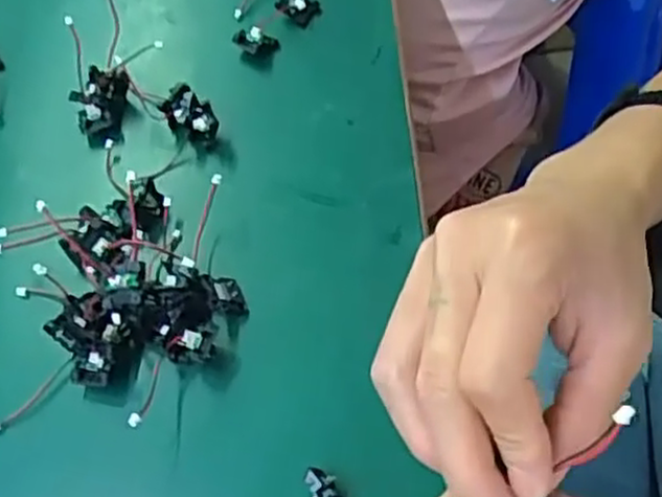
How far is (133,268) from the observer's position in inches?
15.39

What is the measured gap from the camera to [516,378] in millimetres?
211

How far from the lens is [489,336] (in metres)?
0.213

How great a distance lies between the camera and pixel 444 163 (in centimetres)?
97.4

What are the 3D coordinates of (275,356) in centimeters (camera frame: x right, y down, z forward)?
(-2.8, 5.6, 39.8)

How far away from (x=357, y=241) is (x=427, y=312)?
0.195 metres

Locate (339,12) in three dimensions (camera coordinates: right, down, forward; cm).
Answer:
(0.6, -15.9, 52.3)

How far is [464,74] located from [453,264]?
511 mm

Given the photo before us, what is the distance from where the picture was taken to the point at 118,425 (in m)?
0.380

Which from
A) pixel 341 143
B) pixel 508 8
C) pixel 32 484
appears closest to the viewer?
pixel 32 484

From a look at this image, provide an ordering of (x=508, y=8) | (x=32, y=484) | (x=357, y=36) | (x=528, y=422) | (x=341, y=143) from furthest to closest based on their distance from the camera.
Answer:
(x=508, y=8)
(x=357, y=36)
(x=341, y=143)
(x=32, y=484)
(x=528, y=422)

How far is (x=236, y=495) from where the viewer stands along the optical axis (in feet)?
1.184

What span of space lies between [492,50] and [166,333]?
1.493 ft

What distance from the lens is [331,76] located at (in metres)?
0.492

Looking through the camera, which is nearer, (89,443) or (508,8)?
(89,443)

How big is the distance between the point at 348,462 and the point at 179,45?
0.296 m

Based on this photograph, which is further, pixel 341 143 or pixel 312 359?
pixel 341 143

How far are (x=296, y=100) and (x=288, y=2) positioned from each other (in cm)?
7.7

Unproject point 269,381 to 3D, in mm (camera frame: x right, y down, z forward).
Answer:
(-31, 68, 391)

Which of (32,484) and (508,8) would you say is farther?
(508,8)

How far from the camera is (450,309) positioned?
229 millimetres

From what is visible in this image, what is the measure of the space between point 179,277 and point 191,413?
0.070 metres

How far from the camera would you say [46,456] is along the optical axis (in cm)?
37.6
